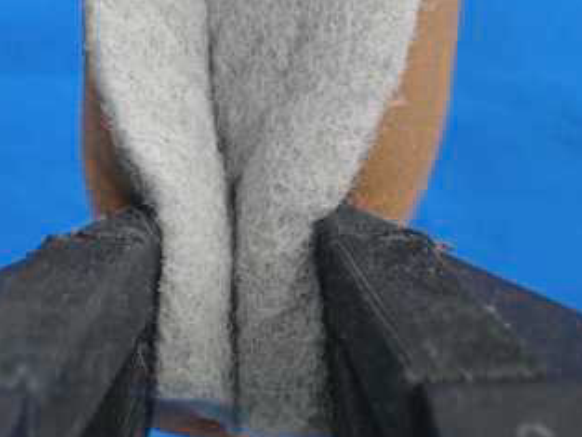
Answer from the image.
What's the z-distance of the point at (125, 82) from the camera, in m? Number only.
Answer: 0.131
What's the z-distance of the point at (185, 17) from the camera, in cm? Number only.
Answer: 13.5
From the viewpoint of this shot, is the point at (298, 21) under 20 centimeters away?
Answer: yep
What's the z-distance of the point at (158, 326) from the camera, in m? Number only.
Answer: 0.145
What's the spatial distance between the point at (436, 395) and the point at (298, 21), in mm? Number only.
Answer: 57
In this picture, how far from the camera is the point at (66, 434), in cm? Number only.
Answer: 9.8
